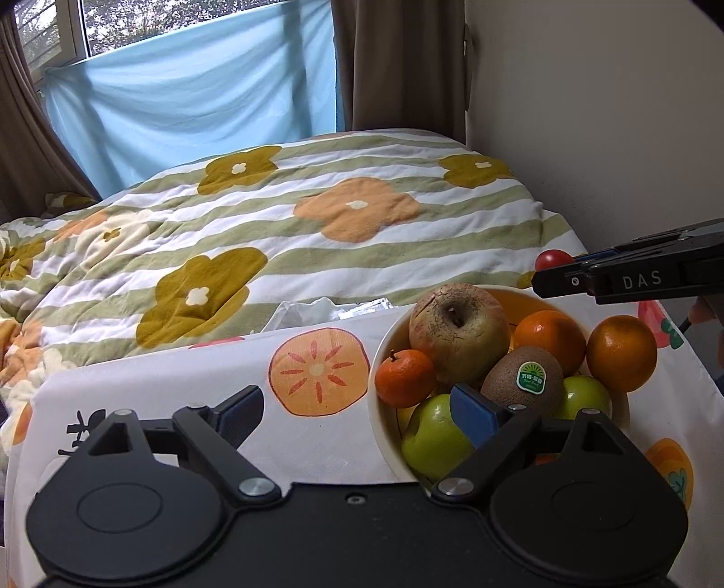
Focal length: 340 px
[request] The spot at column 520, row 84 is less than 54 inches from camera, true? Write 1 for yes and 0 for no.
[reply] 1
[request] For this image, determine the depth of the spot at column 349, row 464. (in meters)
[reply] Close to 0.22 meters.
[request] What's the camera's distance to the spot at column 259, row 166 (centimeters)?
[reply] Somewhere near 95 centimeters.
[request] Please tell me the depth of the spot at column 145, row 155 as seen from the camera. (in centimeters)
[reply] Approximately 116 centimeters.
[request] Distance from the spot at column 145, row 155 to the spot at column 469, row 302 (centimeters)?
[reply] Roughly 154 centimeters.
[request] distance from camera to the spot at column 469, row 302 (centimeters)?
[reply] It's 22 centimeters away.
